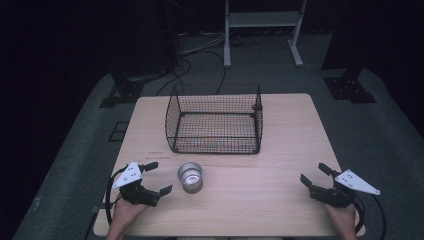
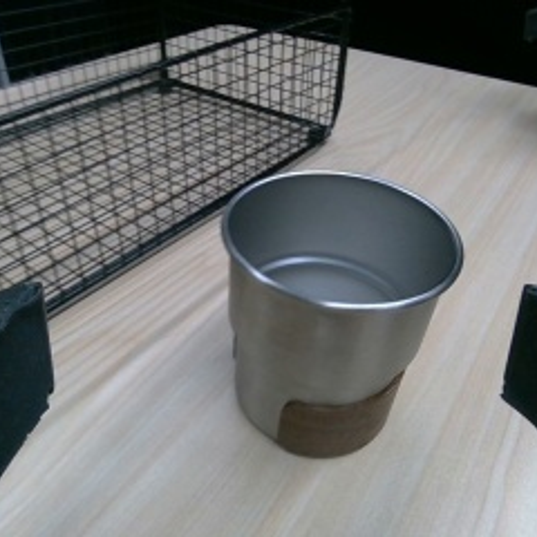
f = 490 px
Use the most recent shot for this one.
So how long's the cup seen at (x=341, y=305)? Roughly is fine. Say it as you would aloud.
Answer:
four inches
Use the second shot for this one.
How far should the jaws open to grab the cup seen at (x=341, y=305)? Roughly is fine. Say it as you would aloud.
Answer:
three inches
